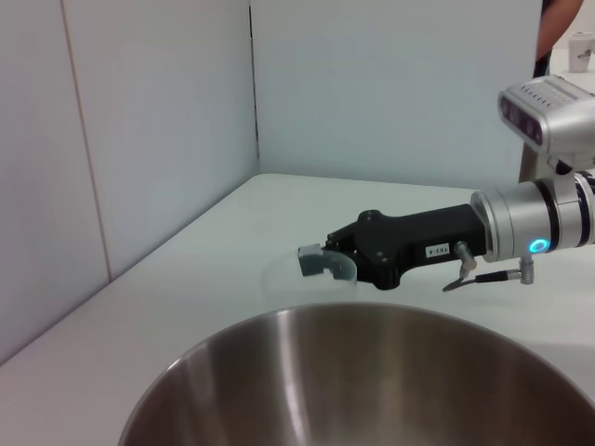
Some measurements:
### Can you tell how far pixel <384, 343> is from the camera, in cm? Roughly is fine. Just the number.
34

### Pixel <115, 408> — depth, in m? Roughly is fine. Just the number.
0.40

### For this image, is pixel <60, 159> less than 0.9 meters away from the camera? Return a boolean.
True

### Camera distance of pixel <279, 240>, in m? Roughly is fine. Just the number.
0.64

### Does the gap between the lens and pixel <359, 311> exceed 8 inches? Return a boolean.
True

